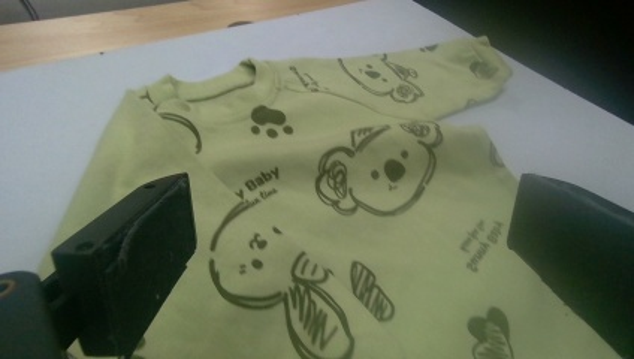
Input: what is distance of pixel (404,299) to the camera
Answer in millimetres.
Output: Looks like 162 millimetres.
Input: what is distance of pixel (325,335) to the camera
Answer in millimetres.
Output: Looks like 134 millimetres.
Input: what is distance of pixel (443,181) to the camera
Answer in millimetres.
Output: Looks like 220 millimetres.
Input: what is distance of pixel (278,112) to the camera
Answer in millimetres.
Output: Looks like 231 millimetres.
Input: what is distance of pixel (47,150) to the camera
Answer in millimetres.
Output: Looks like 182 millimetres.
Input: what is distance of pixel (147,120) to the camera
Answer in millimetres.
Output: Looks like 192 millimetres.
